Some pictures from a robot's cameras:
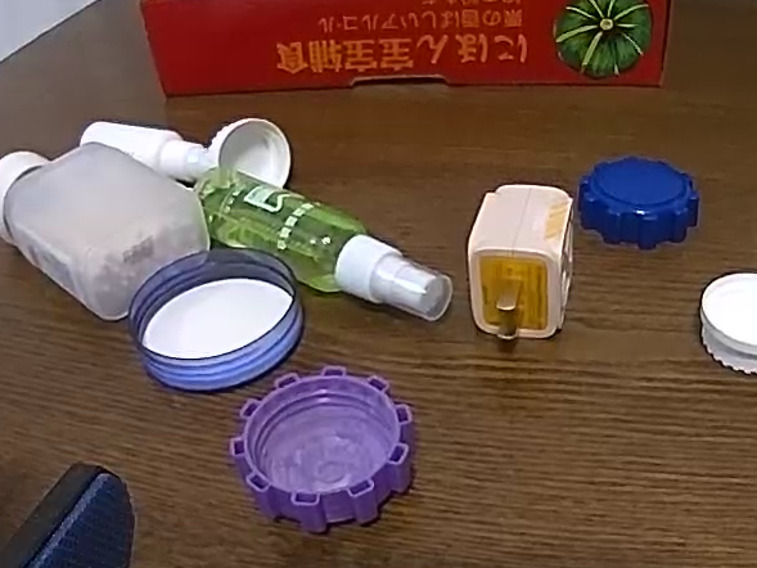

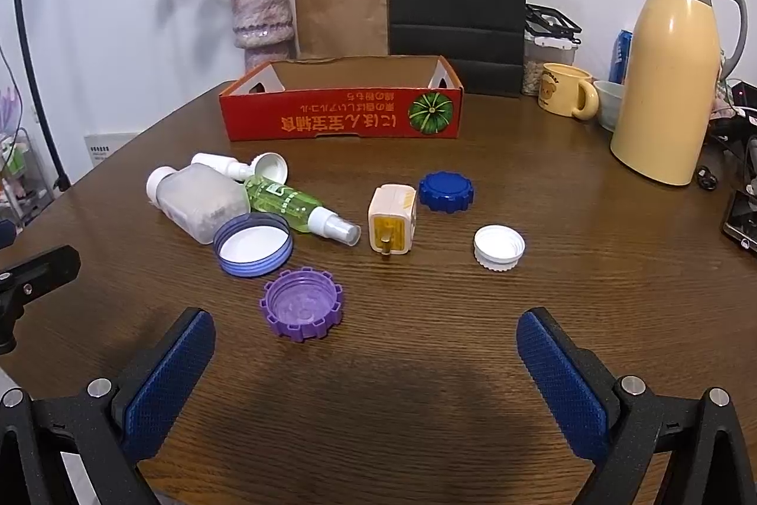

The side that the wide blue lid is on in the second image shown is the left.
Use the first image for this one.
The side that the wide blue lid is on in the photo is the right.
